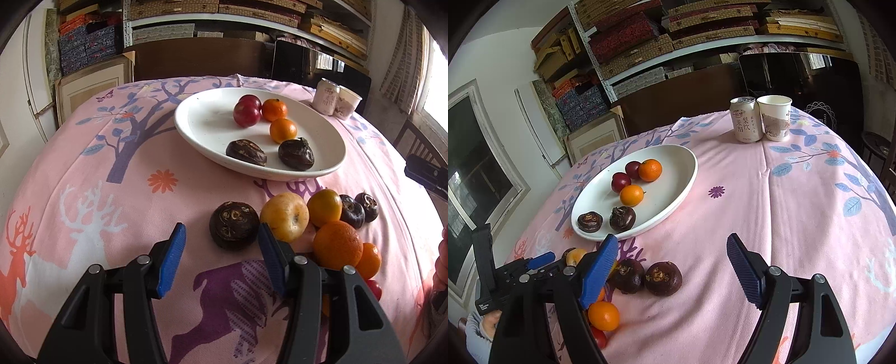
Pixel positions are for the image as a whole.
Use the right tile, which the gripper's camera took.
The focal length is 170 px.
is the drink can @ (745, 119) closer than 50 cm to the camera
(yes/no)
yes
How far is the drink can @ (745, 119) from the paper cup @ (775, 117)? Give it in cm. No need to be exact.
6 cm
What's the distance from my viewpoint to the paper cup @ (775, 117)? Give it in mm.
263 mm
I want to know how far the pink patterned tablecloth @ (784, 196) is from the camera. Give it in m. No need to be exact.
0.20 m
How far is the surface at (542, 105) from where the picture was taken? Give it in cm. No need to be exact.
106 cm
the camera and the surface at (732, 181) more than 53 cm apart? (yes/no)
no
